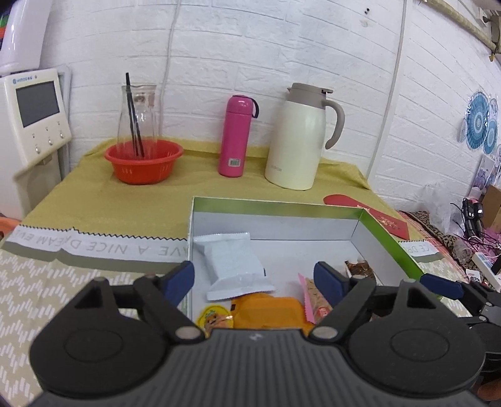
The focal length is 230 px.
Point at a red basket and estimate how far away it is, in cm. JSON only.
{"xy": [144, 162], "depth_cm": 40.1}
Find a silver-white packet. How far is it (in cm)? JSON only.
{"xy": [232, 266], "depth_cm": 25.2}
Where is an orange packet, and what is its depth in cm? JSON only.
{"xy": [269, 313], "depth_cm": 20.7}
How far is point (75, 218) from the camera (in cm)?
30.3
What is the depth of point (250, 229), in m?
0.341
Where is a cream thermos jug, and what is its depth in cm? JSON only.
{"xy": [297, 137], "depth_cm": 52.0}
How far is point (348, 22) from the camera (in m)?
0.473
